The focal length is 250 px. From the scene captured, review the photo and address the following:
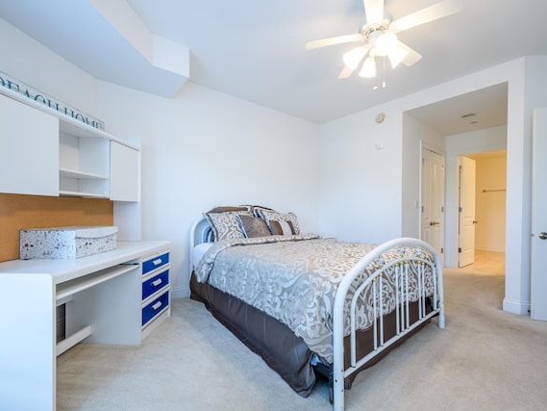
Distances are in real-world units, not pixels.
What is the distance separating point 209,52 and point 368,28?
57.1 inches

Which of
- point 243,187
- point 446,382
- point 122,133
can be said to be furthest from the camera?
point 243,187

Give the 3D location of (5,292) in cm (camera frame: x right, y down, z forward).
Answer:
(-119, 38, 111)

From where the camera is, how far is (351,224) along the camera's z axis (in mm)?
3931

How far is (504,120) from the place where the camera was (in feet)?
12.1

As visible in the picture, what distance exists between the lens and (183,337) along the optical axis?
1980 millimetres

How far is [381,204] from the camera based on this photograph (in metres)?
3.57

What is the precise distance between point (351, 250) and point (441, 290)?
87cm

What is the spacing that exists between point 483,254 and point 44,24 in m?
7.84

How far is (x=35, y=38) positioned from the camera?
181 cm

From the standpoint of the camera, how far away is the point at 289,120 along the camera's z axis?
4.05 meters

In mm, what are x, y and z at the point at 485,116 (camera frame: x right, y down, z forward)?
(3003, -1250, 3522)

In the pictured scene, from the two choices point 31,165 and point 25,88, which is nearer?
point 31,165

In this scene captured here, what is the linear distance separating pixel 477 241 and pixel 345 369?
23.2 ft

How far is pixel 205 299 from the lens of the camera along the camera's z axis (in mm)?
2558

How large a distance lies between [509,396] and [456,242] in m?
3.62

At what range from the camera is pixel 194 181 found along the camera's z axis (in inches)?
119

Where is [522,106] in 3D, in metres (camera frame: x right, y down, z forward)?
(2.47, -0.98, 2.47)

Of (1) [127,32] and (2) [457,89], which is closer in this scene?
(1) [127,32]

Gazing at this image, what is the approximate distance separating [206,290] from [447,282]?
328cm

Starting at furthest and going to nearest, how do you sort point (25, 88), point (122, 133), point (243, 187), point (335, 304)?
point (243, 187) → point (122, 133) → point (25, 88) → point (335, 304)

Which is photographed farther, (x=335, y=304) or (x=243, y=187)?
(x=243, y=187)

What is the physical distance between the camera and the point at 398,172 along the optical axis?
133 inches
